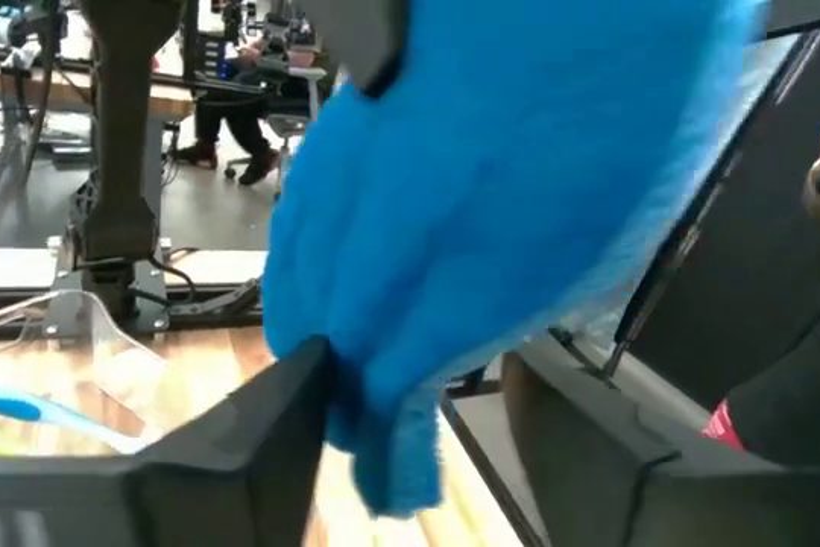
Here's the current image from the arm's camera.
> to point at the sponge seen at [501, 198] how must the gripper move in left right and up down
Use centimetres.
0.6cm right and 4.3cm up
